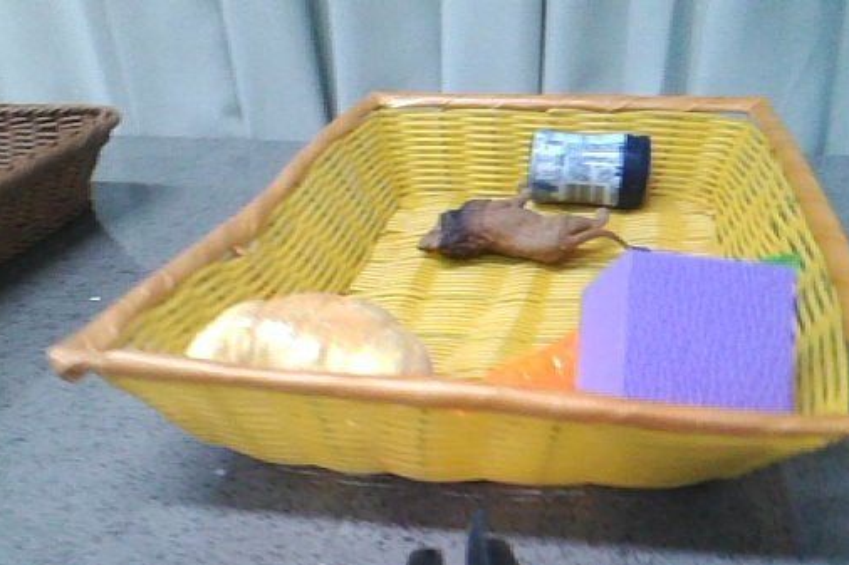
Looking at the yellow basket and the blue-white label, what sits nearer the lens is the yellow basket.
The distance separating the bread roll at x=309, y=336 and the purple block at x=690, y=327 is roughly fourteen centimetres.
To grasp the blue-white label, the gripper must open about six centimetres.
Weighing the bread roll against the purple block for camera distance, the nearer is the purple block.
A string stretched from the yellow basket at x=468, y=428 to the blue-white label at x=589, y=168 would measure thirty-one centimetres.
